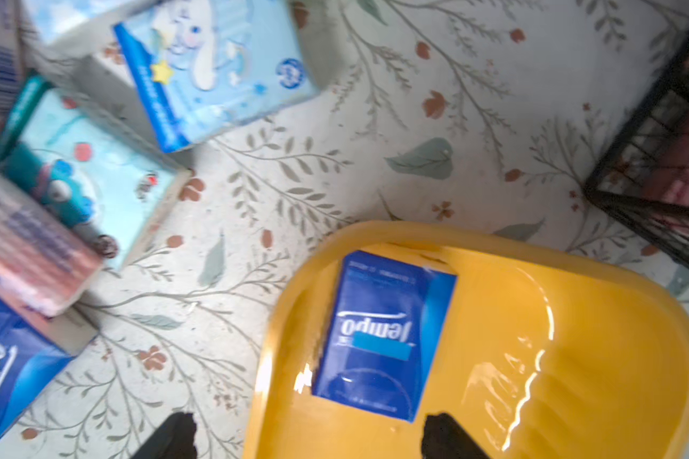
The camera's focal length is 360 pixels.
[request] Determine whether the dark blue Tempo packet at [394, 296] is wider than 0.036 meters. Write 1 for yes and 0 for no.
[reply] 1
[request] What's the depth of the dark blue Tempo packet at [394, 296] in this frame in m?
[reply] 0.161 meters
